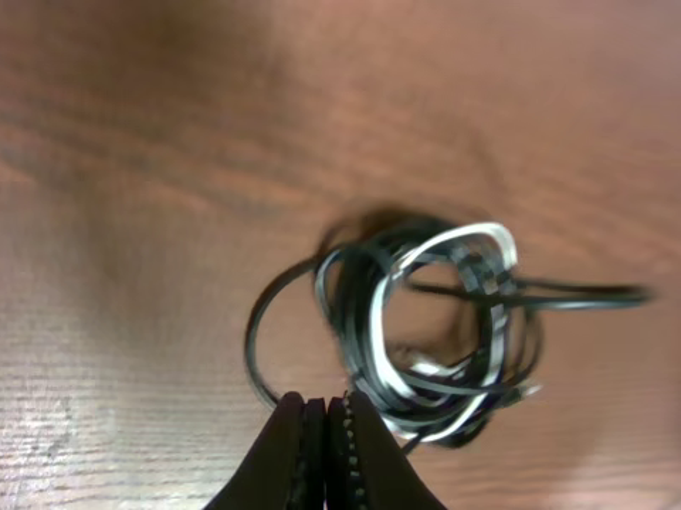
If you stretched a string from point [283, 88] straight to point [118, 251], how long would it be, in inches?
Somewhere around 4.4 inches.

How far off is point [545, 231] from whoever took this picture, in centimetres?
The camera is 31.1 centimetres from point [545, 231].

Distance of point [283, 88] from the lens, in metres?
That's 0.231 metres.

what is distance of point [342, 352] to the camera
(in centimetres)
Somewhere near 24.5 centimetres.

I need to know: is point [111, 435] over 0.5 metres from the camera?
No

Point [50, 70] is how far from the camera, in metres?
Looks like 0.187 metres.

